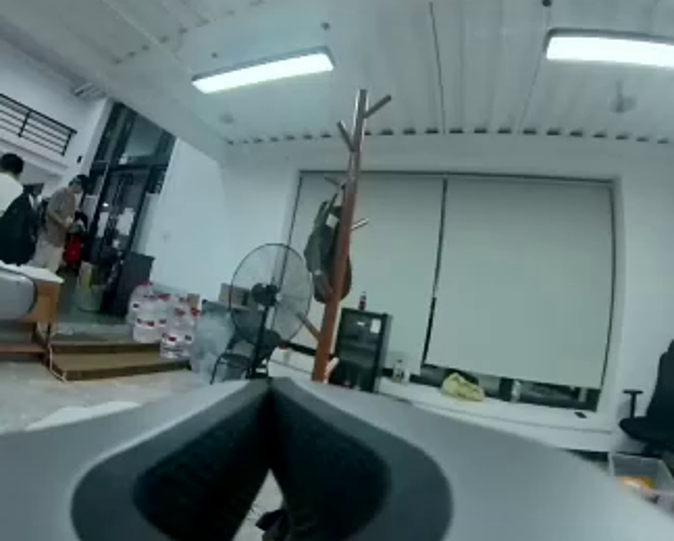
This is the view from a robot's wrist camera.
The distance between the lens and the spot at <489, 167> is 3.01 metres.
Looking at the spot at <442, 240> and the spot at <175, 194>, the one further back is the spot at <175, 194>.
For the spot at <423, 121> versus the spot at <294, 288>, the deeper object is the spot at <423, 121>.
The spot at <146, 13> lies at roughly 1.56 metres from the camera.
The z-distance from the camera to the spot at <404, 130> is 3.21 metres.
